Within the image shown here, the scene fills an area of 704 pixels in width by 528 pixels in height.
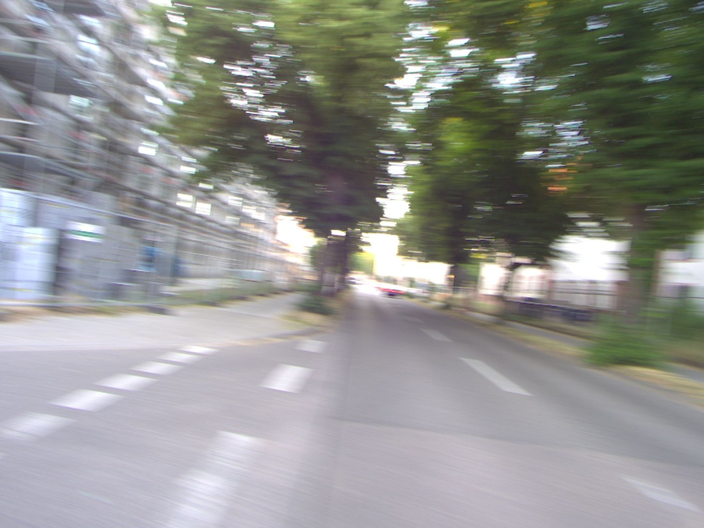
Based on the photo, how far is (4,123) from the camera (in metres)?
16.7

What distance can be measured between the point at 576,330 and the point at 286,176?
53.9 feet

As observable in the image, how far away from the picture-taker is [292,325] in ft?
40.7

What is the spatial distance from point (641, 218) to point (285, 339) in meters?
9.52

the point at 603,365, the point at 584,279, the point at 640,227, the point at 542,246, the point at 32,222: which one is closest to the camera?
the point at 603,365

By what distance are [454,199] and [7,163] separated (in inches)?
974

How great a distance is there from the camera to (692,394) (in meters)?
8.51

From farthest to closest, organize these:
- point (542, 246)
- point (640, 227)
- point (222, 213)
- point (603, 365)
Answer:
point (222, 213) > point (542, 246) > point (640, 227) > point (603, 365)

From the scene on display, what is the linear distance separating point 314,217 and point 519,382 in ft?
30.7

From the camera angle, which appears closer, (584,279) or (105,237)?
(105,237)

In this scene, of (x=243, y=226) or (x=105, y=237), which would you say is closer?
(x=105, y=237)

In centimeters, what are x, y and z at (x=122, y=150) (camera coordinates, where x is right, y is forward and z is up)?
(-1222, 2297, 578)

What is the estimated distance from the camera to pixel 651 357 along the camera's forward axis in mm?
10428

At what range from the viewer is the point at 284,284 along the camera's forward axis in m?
26.2

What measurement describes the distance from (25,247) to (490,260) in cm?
3209

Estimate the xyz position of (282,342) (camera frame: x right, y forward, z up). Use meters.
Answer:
(-1.50, 9.25, -1.64)

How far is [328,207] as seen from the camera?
49.6 feet

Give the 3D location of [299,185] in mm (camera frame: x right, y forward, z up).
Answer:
(-1793, 14762, 2546)

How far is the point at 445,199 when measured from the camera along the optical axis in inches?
1122

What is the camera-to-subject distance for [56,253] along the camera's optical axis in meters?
11.9

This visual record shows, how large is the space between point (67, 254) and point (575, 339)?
20544mm

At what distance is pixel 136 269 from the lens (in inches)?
635
